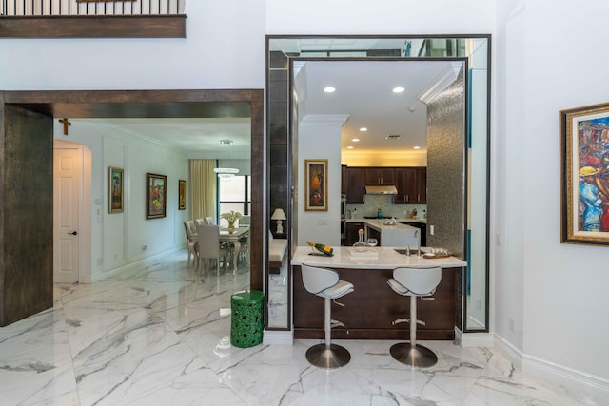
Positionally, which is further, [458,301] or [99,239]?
[99,239]

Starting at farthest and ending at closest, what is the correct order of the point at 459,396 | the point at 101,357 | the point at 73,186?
the point at 73,186
the point at 101,357
the point at 459,396

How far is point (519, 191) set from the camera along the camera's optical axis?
2.46 metres

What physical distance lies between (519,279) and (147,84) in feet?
12.5

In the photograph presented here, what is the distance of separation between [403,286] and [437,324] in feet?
2.63

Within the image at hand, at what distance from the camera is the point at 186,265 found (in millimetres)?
6098

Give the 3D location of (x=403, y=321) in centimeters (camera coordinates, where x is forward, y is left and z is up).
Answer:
(274, -91, -109)

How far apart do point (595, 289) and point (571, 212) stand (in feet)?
1.81

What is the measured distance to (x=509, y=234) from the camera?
2.54m

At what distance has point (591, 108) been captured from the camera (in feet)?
6.74

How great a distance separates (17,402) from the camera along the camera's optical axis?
2.01 meters

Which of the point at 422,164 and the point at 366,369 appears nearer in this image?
the point at 366,369

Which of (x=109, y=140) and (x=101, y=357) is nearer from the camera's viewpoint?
(x=101, y=357)

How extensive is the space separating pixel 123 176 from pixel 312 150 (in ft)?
11.7

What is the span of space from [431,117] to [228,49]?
2373 millimetres

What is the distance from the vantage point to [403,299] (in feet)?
9.65

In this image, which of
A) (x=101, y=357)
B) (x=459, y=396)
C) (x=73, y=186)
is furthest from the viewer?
(x=73, y=186)

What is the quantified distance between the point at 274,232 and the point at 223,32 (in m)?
2.02

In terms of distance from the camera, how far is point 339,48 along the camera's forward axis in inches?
108

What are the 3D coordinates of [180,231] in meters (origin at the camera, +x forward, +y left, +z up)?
(8.02, 3.33, -0.77)

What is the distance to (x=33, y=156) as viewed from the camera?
11.2 ft

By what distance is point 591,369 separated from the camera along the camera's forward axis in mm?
2109

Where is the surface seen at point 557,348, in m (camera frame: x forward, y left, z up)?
(2.24, -1.90, -1.09)
